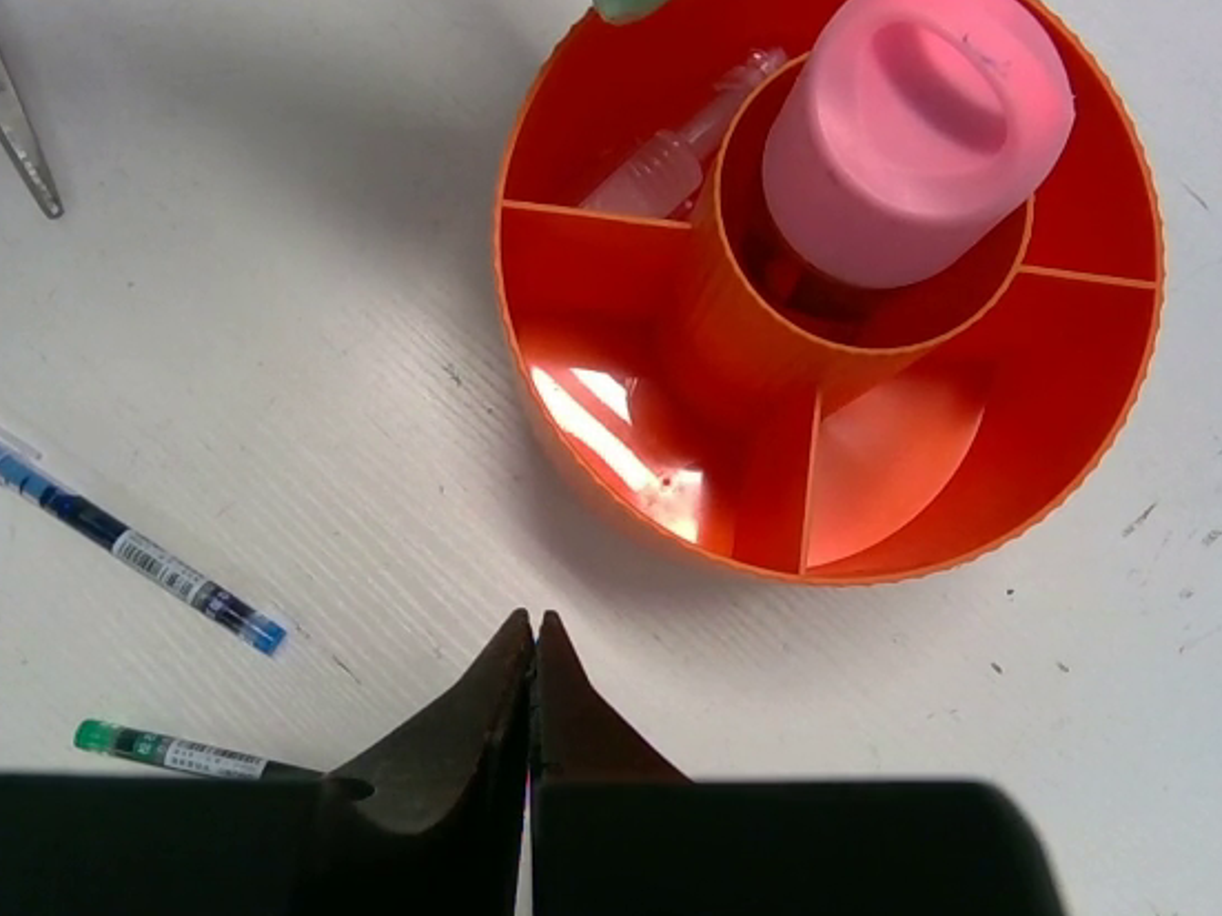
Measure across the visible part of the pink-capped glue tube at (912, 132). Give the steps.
True span ≈ 3.9 cm
Edges: (819, 39), (1001, 221)
Span in the image = sqrt((1001 - 819)^2 + (221 - 39)^2) = 257 px
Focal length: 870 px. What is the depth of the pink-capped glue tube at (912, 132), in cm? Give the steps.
Depth = focal length * true span / span in the image = 870 * 3.9 / 257 = 13.2 cm
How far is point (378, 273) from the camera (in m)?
0.280
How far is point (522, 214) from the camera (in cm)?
18.5
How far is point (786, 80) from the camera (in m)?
0.165
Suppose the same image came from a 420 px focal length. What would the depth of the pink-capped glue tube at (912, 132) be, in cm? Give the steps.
Depth = focal length * true span / span in the image = 420 * 3.9 / 257 = 6.4 cm
